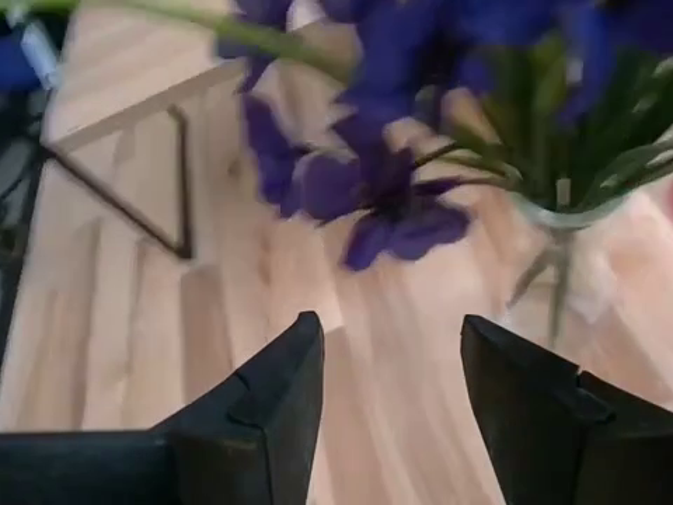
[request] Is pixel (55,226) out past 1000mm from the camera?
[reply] no
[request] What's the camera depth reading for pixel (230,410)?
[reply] 63mm
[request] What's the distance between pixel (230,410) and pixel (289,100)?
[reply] 444mm
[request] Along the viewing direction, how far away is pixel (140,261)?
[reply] 423mm
